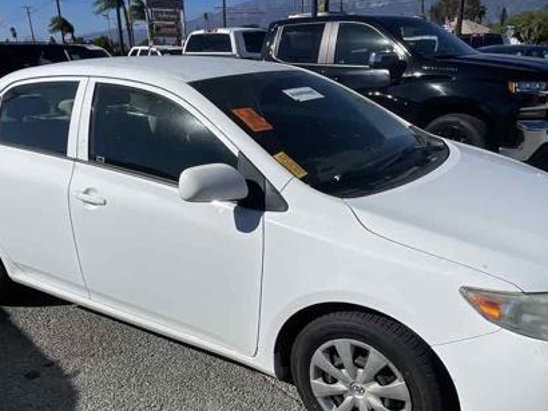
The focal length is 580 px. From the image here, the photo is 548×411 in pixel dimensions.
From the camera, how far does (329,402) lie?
2473 mm

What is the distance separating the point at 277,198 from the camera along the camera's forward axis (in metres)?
2.45

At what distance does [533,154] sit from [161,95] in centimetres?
446

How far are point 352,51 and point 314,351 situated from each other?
5111 mm

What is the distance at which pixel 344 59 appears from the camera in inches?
272

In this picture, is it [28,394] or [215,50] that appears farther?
[215,50]

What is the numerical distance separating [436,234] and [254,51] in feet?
40.9

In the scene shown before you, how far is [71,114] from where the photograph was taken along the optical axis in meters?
3.21

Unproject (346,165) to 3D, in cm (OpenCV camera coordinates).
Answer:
(35, -19, 280)

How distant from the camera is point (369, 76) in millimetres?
6558

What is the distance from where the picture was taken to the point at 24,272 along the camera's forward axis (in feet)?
11.7

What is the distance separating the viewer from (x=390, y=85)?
6455mm

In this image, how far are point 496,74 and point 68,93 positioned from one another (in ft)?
14.4

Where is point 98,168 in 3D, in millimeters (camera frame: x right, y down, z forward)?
(-889, -186, 3001)

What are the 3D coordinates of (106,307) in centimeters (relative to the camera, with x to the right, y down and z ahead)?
(-91, 55, 316)

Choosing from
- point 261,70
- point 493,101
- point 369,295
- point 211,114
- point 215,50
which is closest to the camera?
point 369,295

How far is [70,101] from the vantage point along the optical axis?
3.25m

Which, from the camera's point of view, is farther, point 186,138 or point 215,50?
point 215,50

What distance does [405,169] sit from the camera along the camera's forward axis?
290 centimetres

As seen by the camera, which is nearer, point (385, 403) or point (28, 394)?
point (385, 403)

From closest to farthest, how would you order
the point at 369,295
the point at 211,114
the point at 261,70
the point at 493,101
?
the point at 369,295, the point at 211,114, the point at 261,70, the point at 493,101

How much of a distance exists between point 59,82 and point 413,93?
13.2 ft

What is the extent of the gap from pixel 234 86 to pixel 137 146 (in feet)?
1.88
